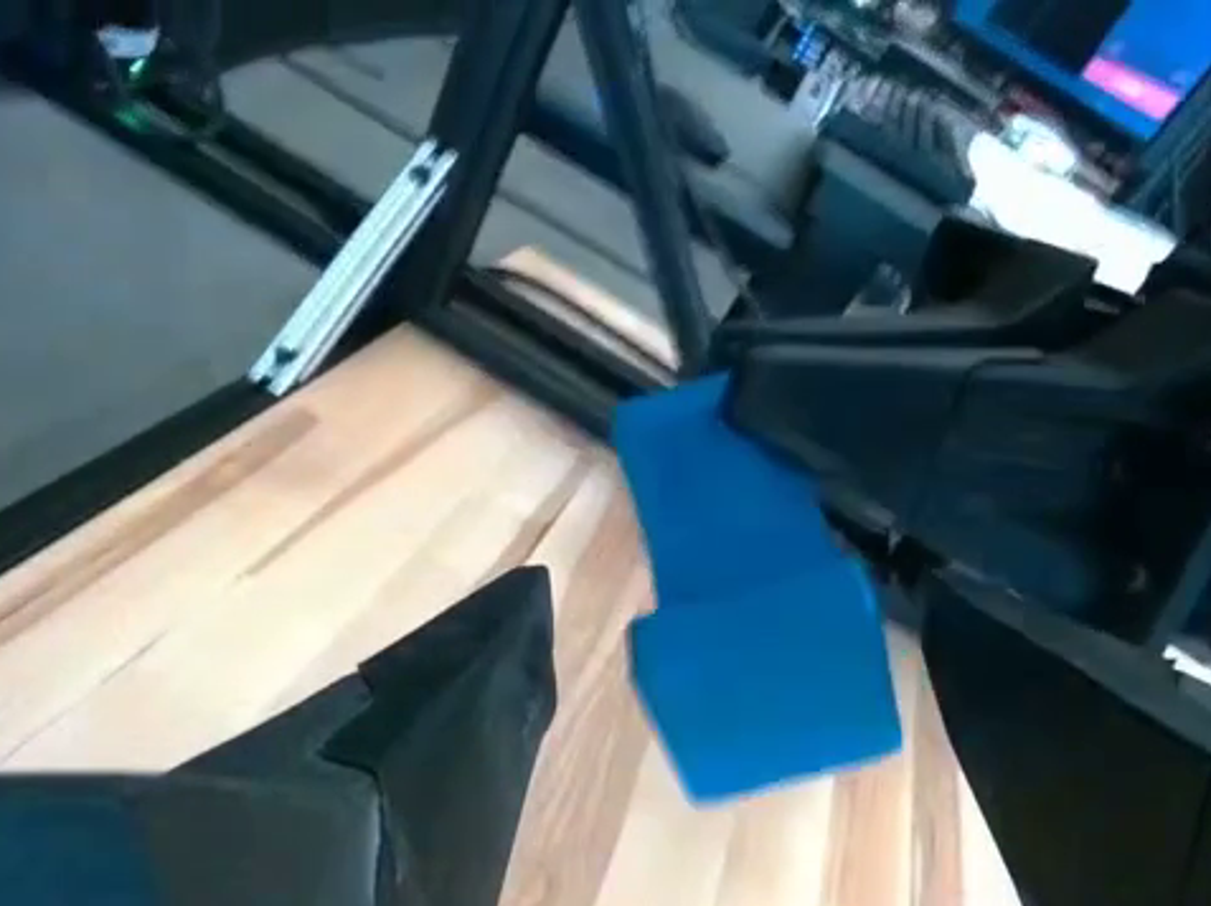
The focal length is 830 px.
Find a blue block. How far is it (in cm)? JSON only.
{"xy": [755, 648], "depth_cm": 10.9}
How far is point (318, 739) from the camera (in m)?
0.06
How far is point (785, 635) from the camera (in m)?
0.11
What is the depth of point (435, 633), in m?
0.08
